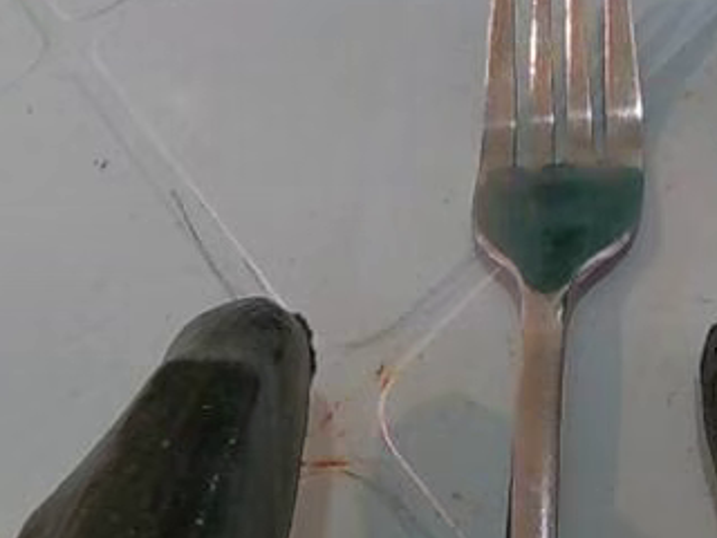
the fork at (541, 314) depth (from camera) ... 10.7 centimeters
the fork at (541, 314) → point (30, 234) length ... 8.3 centimeters
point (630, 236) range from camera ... 11.0 centimeters
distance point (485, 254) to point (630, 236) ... 1.9 centimeters
